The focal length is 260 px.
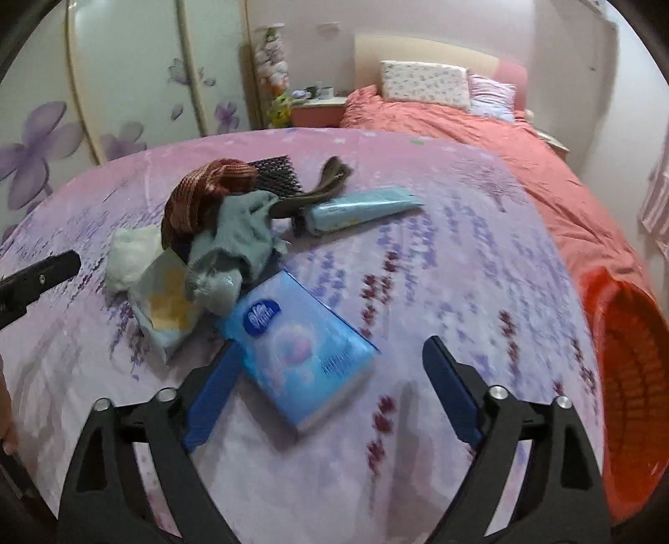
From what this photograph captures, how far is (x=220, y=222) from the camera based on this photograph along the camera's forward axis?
0.134 m

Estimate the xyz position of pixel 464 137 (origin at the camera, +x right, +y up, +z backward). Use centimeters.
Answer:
(67.5, 70.2, -108.6)

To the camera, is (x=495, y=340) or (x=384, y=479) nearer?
(x=384, y=479)

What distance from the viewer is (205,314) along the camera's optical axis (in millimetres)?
154

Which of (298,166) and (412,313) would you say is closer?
(412,313)

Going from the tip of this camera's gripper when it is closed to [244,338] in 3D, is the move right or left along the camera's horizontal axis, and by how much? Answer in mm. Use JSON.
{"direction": "left", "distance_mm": 47}

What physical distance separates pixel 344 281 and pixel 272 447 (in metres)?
0.112

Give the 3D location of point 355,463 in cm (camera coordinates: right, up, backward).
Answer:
(1.0, -9.3, -10.1)

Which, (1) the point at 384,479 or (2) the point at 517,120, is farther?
(2) the point at 517,120

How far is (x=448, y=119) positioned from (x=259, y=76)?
1487 millimetres

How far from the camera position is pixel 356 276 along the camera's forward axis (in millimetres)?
173

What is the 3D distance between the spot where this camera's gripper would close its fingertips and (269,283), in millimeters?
49

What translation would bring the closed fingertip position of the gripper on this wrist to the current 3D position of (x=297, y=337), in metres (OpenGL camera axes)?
(-0.018, 0.006, 0.012)

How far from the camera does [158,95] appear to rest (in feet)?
2.824

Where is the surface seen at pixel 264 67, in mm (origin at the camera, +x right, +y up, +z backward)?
(-553, 1605, -1485)

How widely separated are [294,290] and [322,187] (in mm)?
112

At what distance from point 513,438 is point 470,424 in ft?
0.059

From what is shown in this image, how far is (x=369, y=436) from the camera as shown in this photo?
4.29 inches

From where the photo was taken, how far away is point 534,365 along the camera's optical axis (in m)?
0.120

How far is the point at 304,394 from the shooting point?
105mm

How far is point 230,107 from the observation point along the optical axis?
4.977 ft

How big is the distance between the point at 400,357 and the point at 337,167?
0.578 feet

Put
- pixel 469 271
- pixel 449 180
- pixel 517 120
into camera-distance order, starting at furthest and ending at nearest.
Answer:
1. pixel 517 120
2. pixel 449 180
3. pixel 469 271

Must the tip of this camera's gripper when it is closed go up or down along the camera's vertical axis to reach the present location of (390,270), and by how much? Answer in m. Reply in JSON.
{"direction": "up", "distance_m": 0.037}

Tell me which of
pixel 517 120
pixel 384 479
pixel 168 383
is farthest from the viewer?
pixel 517 120

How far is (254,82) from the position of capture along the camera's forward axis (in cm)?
171.6

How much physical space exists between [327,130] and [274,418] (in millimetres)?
400
